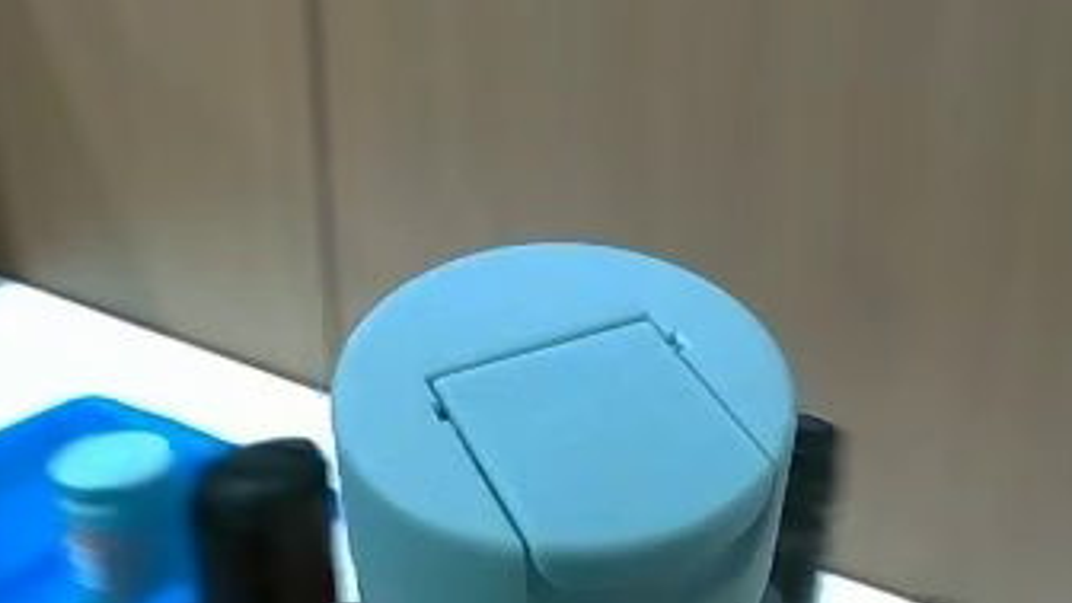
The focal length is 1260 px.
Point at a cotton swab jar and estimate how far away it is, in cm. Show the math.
Position in the image: (566, 419)
Edges: (358, 586), (771, 557)
Span in the image = sqrt((771 - 358)^2 + (586 - 557)^2) = 414 px
Real span ≈ 4.2 cm
Depth = focal length * real span / span in the image = 1260 * 4.2 / 414 = 12.8 cm
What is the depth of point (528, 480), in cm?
11.8
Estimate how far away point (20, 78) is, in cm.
85.6
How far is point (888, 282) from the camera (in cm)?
52.9
